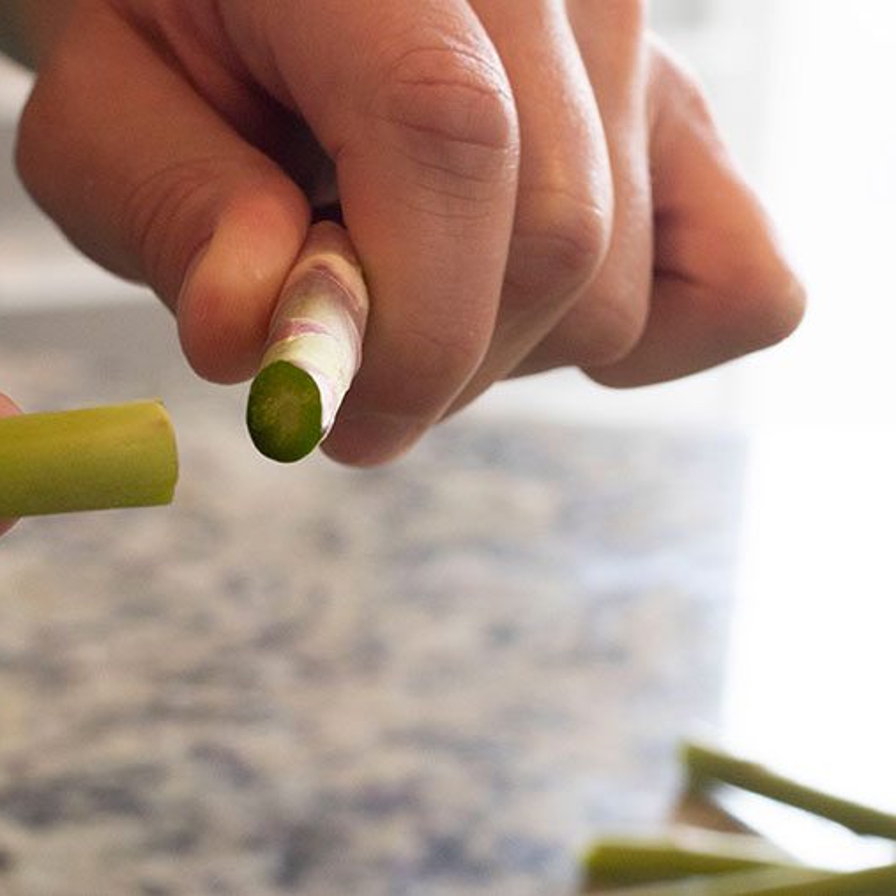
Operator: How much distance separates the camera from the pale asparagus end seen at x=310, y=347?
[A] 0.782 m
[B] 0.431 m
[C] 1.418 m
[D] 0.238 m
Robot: [D]
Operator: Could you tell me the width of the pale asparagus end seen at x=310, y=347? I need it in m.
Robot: 0.010 m.
